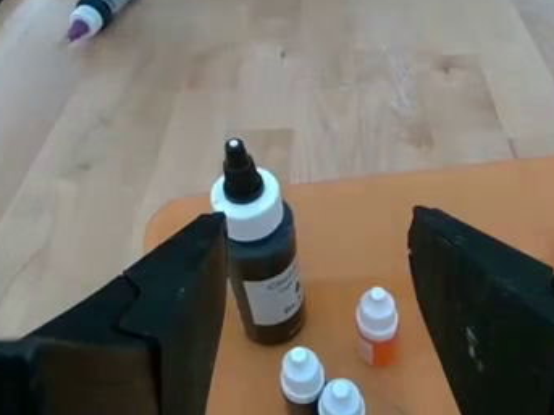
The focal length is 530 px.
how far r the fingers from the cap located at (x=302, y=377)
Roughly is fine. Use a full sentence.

Measured from the fingertips, the cap located at (x=302, y=377) is 12 centimeters away.

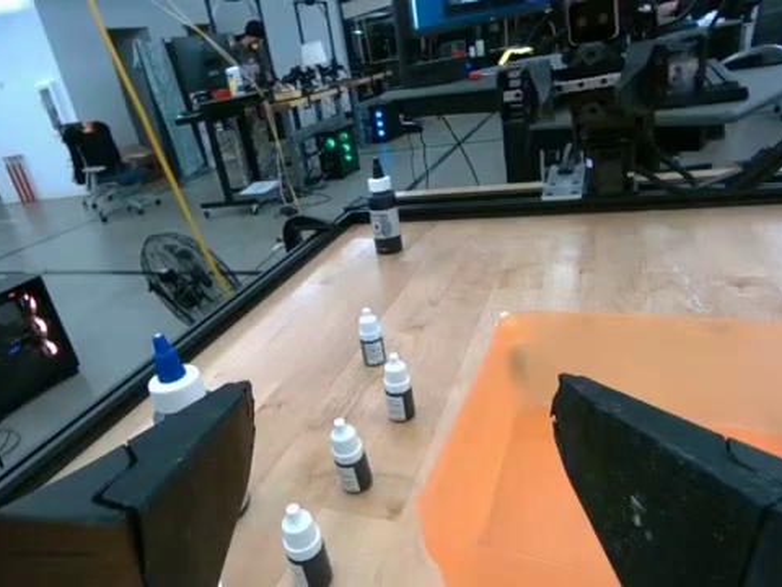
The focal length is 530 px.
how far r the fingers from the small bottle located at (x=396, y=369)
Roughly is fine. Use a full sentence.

Measured from the fingertips, the small bottle located at (x=396, y=369) is 25 centimeters away.

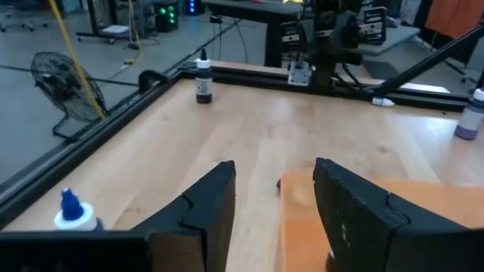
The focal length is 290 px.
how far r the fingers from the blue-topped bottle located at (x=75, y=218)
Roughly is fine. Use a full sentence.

Measured from the fingertips, the blue-topped bottle located at (x=75, y=218) is 18 centimeters away.

